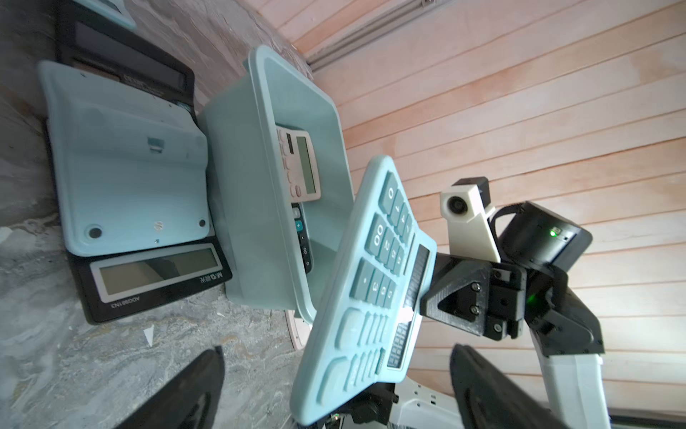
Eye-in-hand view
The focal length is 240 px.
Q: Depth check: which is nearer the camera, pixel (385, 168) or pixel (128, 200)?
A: That would be pixel (385, 168).
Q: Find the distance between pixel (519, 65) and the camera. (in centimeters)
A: The depth is 56 centimetres.
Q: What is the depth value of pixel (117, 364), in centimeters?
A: 22 centimetres or so.
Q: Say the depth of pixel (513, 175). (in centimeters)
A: Pixel (513, 175) sits about 60 centimetres away.
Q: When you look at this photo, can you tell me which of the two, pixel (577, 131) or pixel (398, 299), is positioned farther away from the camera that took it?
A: Pixel (577, 131).
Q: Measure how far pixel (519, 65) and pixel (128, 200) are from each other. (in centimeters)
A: approx 77 centimetres
